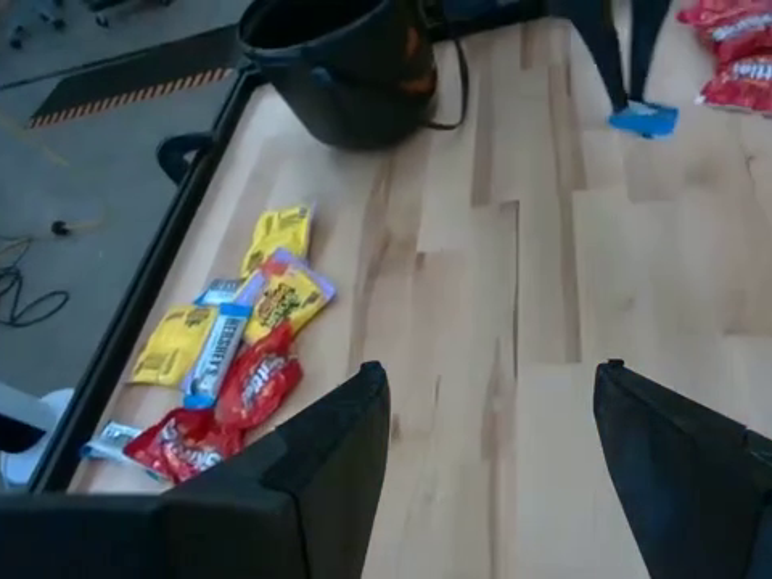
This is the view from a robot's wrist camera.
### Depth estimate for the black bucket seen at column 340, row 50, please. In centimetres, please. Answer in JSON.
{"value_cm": 42.4}

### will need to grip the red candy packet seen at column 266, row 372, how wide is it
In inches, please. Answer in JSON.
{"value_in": 2.9}

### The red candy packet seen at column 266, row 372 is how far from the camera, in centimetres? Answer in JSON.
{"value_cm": 39.3}

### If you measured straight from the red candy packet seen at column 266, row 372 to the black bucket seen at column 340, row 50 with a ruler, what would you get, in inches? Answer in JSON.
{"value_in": 10.4}

